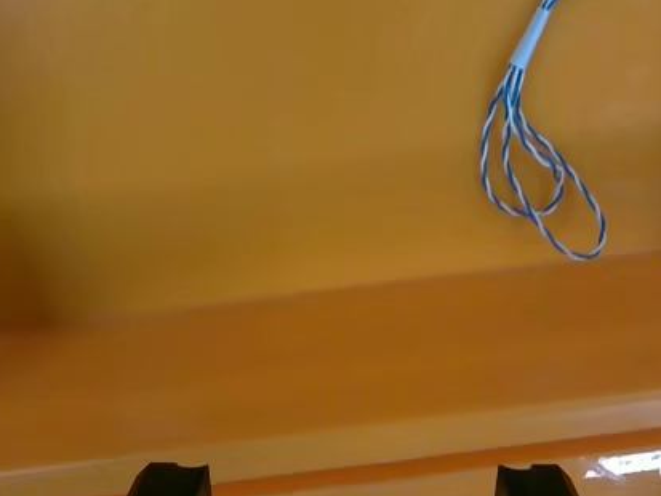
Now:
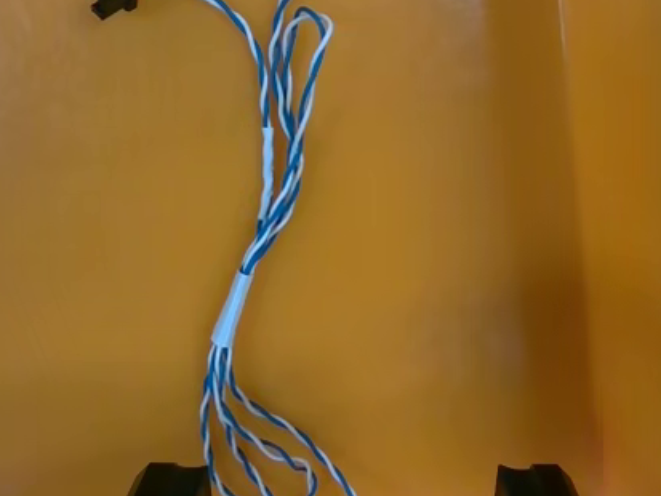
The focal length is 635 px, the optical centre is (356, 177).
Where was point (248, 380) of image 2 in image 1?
[526, 104]
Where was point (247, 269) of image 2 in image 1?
[548, 6]
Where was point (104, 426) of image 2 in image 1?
[410, 134]
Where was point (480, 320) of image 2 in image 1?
out of view
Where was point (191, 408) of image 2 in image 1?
[478, 125]
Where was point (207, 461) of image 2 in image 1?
[482, 172]
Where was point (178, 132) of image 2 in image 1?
out of view
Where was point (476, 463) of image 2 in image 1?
out of view
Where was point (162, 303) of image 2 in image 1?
[472, 34]
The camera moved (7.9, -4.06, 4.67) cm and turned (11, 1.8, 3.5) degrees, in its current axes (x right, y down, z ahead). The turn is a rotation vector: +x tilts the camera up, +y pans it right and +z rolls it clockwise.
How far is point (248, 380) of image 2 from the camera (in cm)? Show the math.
In image 1: (526, 104)
Lens distortion: small
Corrected for the turn = (526, 104) rotated by (-11, -1.8, -3.5) degrees = (503, 217)
Disparity in x = 503 - 248 = 255 px
Pixels from centre = 503 - 356 = 147 px
Depth = (focal length × move right - pixels from centre × move ahead) / disparity = (635 × 7.9 - 147 × 4.67) / 255 = (5016.5 - 686.49) / 255 = 4330.01 / 255 = 17.0 cm
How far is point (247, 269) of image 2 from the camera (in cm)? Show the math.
In image 1: (548, 6)
Lens distortion: small
Corrected for the turn = (548, 6) rotated by (-11, -1.8, -3.5) degrees = (514, 122)
Disparity in x = 514 - 247 = 267 px
Pixels from centre = 514 - 356 = 158 px
Depth = (focal length × move right - pixels from centre × move ahead) / disparity = (635 × 7.9 - 158 × 4.67) / 267 = (5016.5 - 737.86) / 267 = 4278.64 / 267 = 16.0 cm
